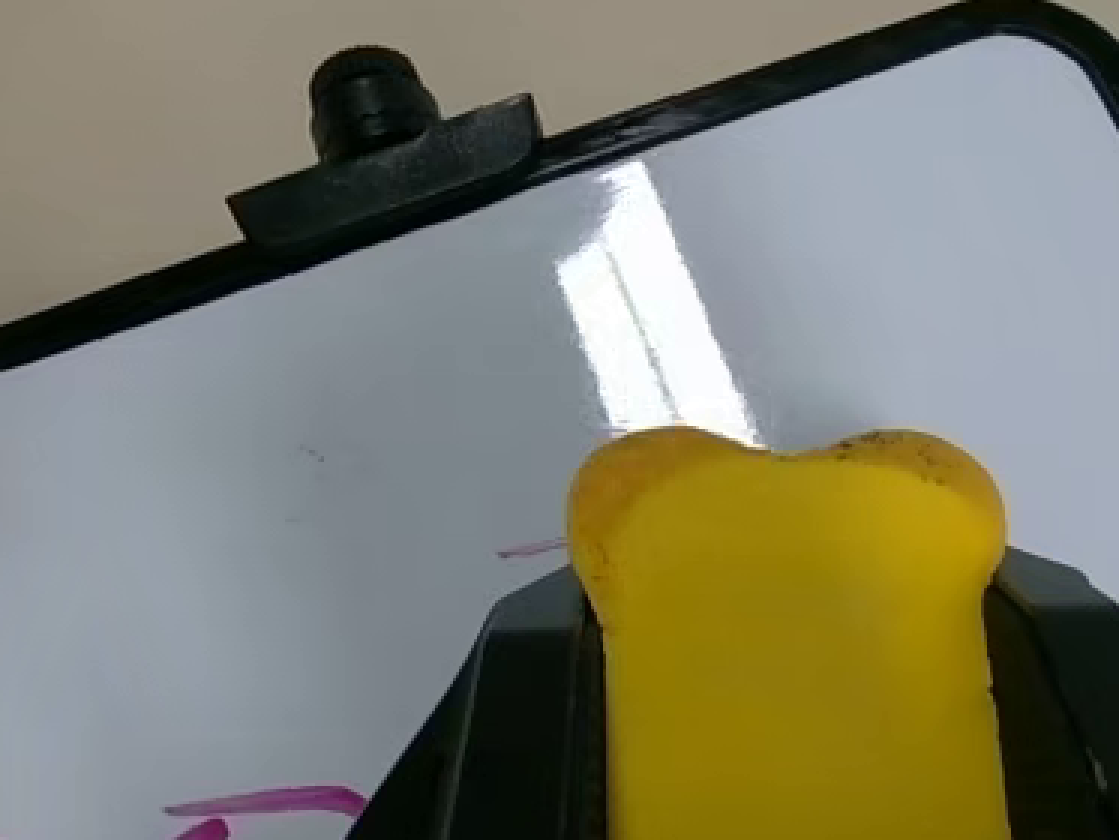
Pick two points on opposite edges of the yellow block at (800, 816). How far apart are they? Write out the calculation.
Real size ≈ 2.6 cm
Edge pixels: (610, 829), (1002, 803)
Size in the image = sqrt((1002 - 610)^2 + (829 - 803)^2) = 393 px
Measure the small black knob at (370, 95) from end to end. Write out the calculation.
Real size ≈ 1.1 cm
Edge pixels: (314, 116), (419, 79)
Size in the image = sqrt((419 - 314)^2 + (116 - 79)^2) = 111 px
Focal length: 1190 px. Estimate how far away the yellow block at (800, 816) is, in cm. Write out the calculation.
Distance from the camera = focal length * real size / size in the image = 1190 * 2.6 / 393 = 7.9 cm
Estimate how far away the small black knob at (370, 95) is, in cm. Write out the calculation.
Distance from the camera = focal length * real size / size in the image = 1190 * 1.1 / 111 = 11.8 cm
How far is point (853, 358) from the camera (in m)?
0.112
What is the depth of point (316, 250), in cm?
11.7
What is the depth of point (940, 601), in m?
0.082
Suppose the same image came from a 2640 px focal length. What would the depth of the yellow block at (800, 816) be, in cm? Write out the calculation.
Distance from the camera = focal length * real size / size in the image = 2640 * 2.6 / 393 = 17.5 cm
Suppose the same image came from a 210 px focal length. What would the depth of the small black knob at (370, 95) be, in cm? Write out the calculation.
Distance from the camera = focal length * real size / size in the image = 210 * 1.1 / 111 = 2.1 cm
